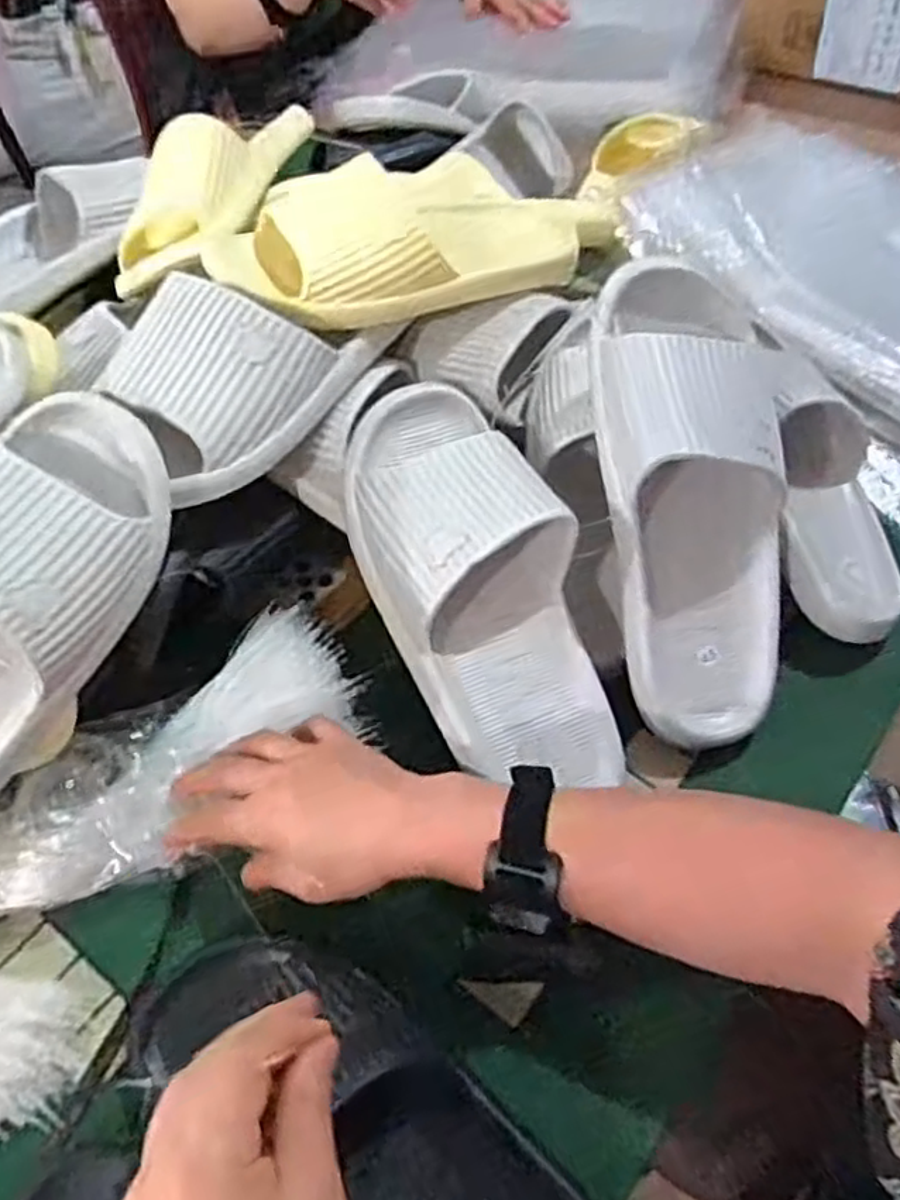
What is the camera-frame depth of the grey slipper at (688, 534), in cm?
52.3
